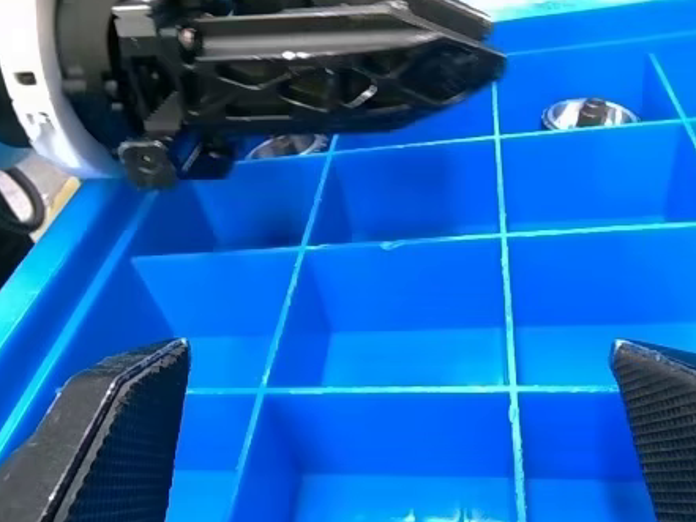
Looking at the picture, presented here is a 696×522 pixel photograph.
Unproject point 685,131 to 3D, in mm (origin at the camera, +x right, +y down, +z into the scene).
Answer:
(93, -36, 176)

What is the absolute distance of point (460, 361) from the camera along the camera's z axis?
0.550ft

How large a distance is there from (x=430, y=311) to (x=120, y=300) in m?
0.084

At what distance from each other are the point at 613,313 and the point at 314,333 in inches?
3.16

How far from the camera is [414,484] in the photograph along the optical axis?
0.477ft

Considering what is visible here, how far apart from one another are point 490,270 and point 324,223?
0.052m

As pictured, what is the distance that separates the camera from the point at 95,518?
0.208 feet

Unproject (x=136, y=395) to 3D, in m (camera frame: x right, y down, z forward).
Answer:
(-0.027, 0.017, 0.077)

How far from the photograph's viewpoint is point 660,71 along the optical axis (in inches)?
8.04

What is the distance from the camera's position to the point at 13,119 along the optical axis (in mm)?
153

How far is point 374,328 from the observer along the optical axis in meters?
0.179

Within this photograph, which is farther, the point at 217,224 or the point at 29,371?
the point at 217,224

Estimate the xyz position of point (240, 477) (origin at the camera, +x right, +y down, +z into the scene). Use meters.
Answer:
(-0.021, 0.043, 0.120)

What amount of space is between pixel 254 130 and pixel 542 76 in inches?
4.69

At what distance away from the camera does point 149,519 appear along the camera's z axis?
0.076 m

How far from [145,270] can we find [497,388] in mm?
102

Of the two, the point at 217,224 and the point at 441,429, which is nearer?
the point at 441,429

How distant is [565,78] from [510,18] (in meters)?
0.028

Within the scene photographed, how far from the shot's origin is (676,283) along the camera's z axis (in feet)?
0.518

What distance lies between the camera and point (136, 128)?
147mm

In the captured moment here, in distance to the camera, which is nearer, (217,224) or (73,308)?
(73,308)
